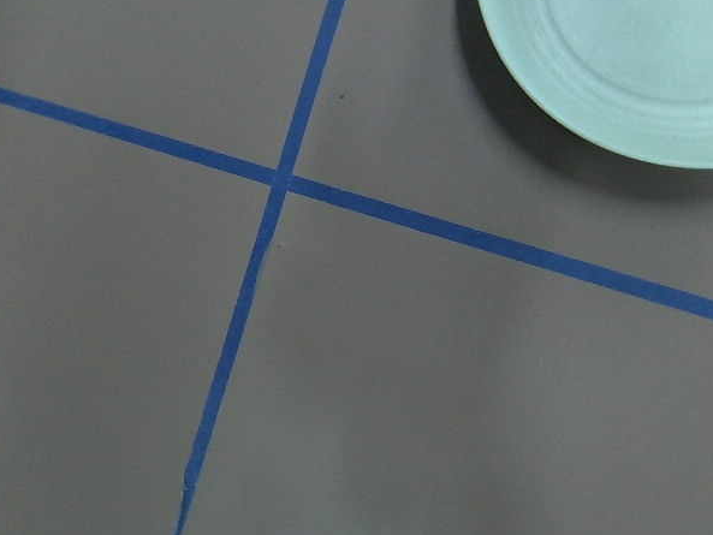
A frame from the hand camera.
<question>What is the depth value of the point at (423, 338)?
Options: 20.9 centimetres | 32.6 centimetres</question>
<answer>32.6 centimetres</answer>
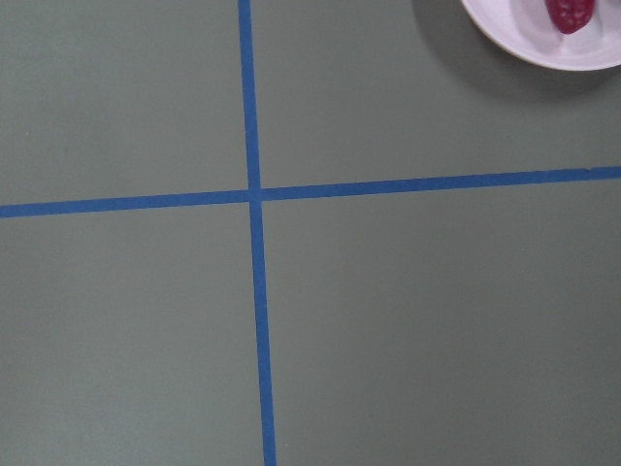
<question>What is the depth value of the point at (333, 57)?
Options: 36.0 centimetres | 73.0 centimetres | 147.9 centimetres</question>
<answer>36.0 centimetres</answer>
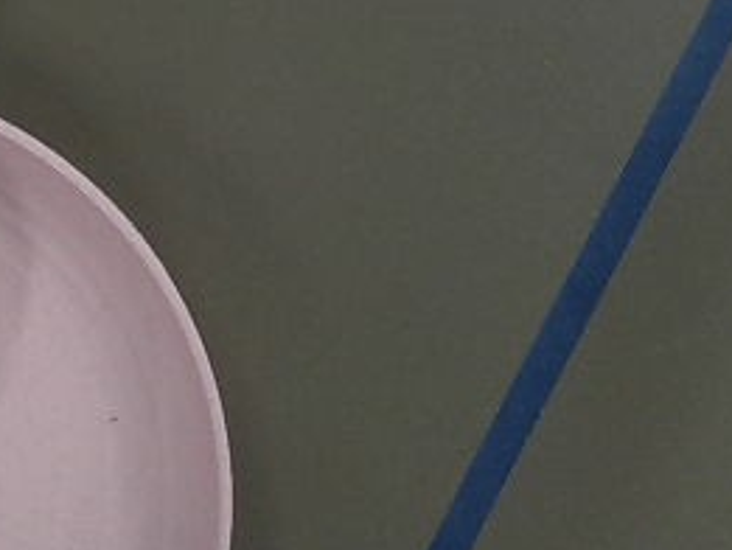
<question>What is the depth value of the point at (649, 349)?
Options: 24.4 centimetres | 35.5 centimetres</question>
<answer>35.5 centimetres</answer>
